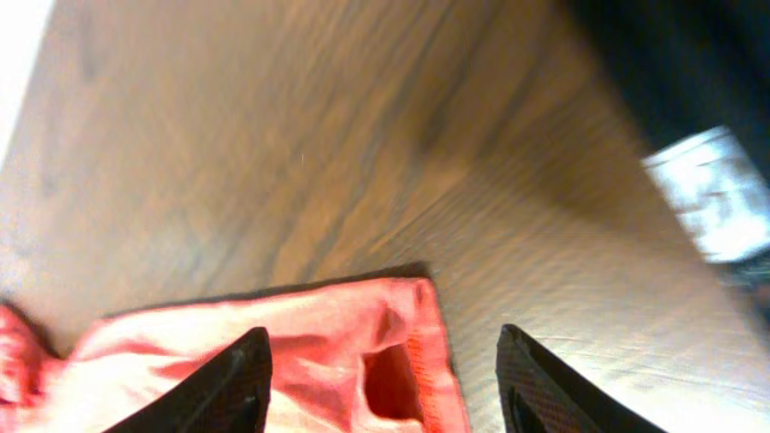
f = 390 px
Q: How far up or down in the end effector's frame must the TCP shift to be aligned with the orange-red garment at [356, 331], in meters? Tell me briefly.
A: It's 0.058 meters down.
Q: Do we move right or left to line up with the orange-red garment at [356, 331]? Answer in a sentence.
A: To reach the orange-red garment at [356, 331], the hand has to go left.
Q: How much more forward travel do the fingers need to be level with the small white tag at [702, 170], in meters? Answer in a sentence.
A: Along where the gripper points, the separation between its tips and the small white tag at [702, 170] is 0.040 meters.
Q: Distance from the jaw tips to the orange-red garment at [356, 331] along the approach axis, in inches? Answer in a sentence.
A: The approach-axis offset between the TCP and the orange-red garment at [356, 331] is 3.0 inches.
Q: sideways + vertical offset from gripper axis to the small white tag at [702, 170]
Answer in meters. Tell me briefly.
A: Move the gripper 0.096 meters right and 0.035 meters up.
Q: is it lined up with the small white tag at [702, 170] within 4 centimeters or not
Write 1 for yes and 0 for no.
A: 0
